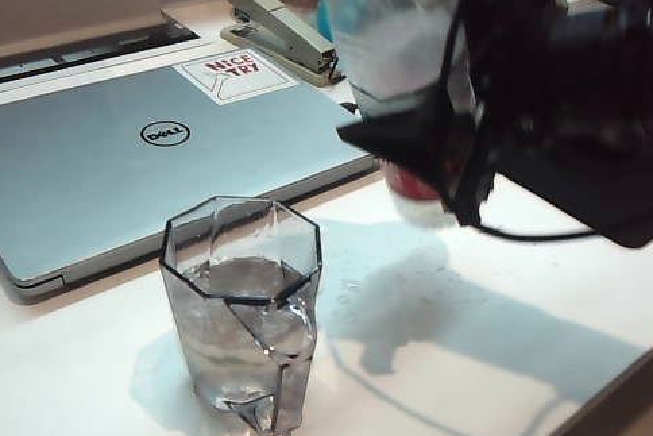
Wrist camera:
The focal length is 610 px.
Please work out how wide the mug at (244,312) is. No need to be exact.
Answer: 71mm
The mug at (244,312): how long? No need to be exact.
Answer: 126mm
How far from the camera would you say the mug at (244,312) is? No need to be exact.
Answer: 269mm
